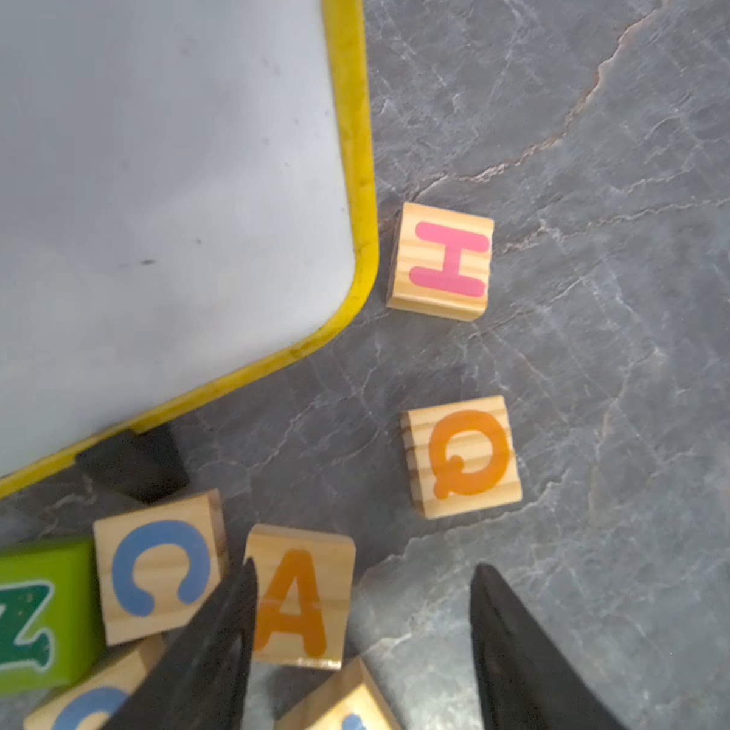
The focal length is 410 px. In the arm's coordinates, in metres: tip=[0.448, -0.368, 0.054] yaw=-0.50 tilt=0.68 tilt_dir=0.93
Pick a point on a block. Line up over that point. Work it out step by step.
Block: pixel (302, 606)
Going straight down, the gripper lands at: (343, 570)
Error right in the picture: about -0.011 m
Error up in the picture: about -0.008 m
Picture right, in the arm's axes = (cos(yaw), sin(yaw)) = (cos(-0.50), sin(-0.50)) = (0.878, -0.479)
Picture up, in the arm's axes = (-sin(yaw), cos(yaw)) = (0.479, 0.878)
Move = error right * picture right + error up * picture up = -0.011 * (0.878, -0.479) + (-0.008) * (0.479, 0.878) = (-0.013, -0.002) m
Target = tip + move = (0.448, -0.368) + (-0.013, -0.002) = (0.435, -0.370) m
Length of the move = sqrt((-0.013)^2 + (-0.002)^2) = 0.013 m
Lined up to begin with (within 0.02 m)? 0.013 < 0.02, so yes
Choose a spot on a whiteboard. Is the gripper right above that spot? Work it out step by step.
Whiteboard: pixel (47, 222)
Going straight down, the gripper lands at: (343, 570)
Error right in the picture: about -0.053 m
Error up in the picture: about 0.063 m
Picture right, in the arm's axes = (cos(yaw), sin(yaw)) = (cos(-0.50), sin(-0.50)) = (0.878, -0.479)
Picture up, in the arm's axes = (-sin(yaw), cos(yaw)) = (0.479, 0.878)
Move = error right * picture right + error up * picture up = -0.053 * (0.878, -0.479) + 0.063 * (0.479, 0.878) = (-0.016, 0.081) m
Target = tip + move = (0.448, -0.368) + (-0.016, 0.081) = (0.432, -0.287) m
Length of the move = sqrt((-0.016)^2 + 0.081^2) = 0.083 m
Lined up (within 0.02 m)? 0.083 >= 0.02, so no
